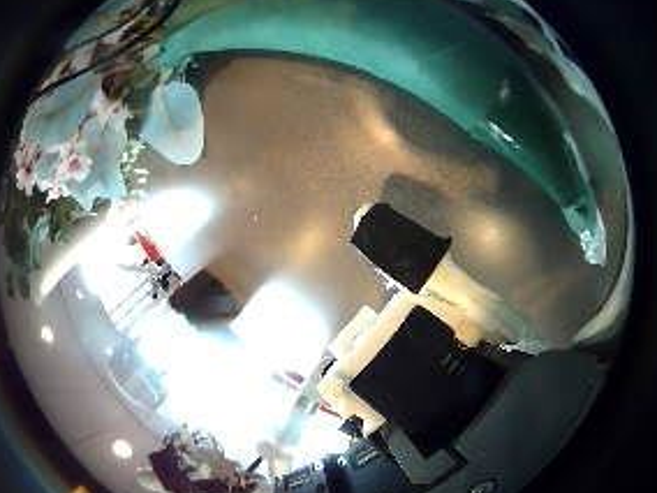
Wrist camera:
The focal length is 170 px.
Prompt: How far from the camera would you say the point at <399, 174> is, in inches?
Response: 2.9 in

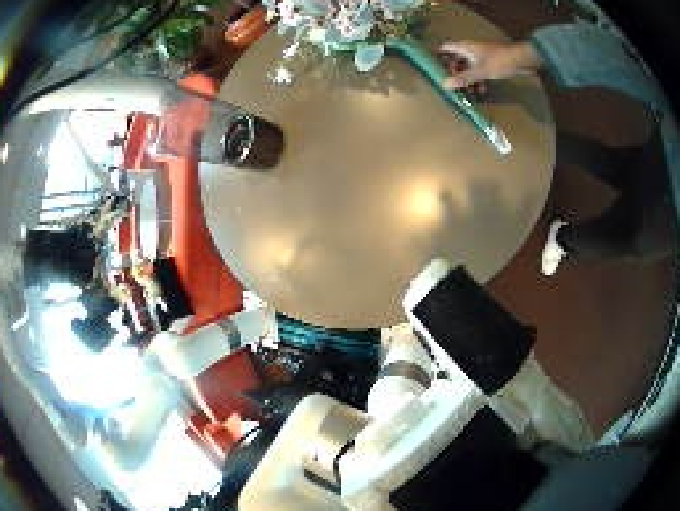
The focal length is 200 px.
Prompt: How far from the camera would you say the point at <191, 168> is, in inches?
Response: 33.2 in

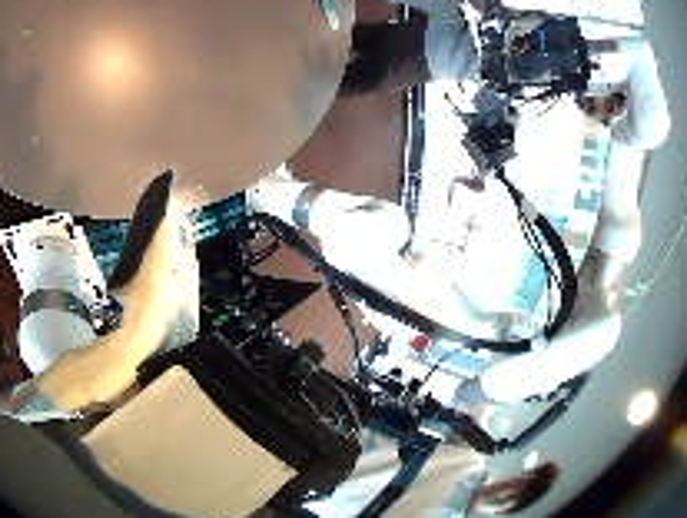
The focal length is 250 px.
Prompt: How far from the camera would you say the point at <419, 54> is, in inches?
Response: 26.4 in

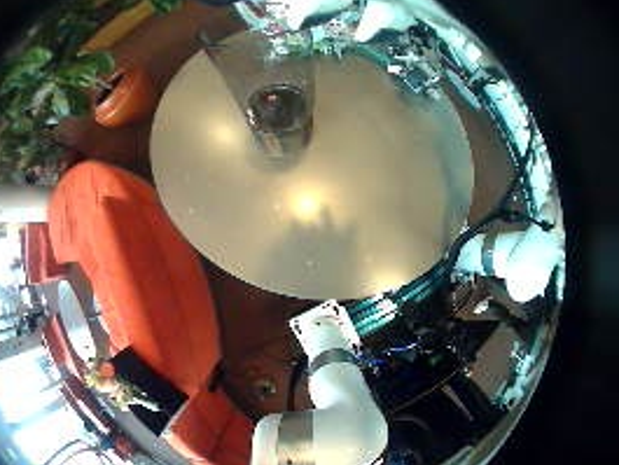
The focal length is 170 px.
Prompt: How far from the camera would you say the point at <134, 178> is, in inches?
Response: 33.1 in

